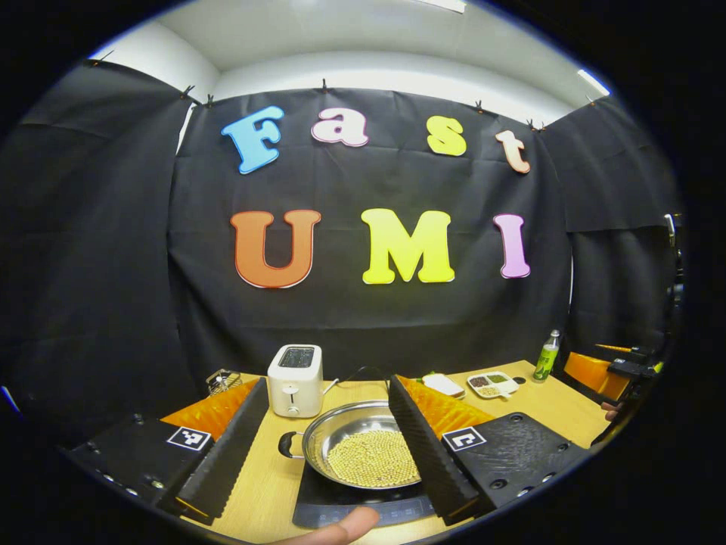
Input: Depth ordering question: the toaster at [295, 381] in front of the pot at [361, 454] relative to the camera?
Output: no
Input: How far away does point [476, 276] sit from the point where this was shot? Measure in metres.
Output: 0.859 m
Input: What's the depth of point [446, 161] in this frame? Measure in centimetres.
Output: 86.3 cm
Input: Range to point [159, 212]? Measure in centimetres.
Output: 60.1 cm
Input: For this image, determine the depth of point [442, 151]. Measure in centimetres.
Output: 86.1 cm
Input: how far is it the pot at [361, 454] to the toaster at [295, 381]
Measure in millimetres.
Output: 230 mm
